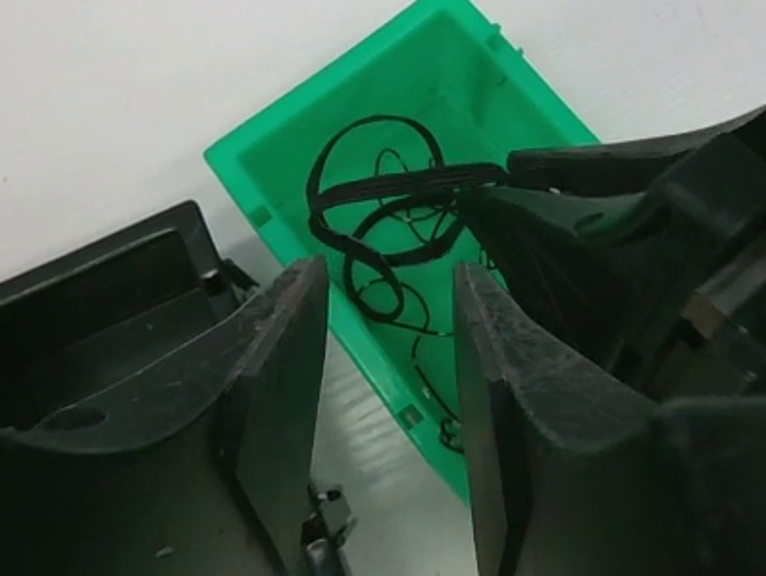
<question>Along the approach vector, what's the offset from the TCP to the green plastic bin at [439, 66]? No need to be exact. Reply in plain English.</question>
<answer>I'd say 165 mm.</answer>
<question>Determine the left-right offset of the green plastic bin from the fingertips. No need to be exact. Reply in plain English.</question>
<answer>16 mm to the right, roughly.</answer>
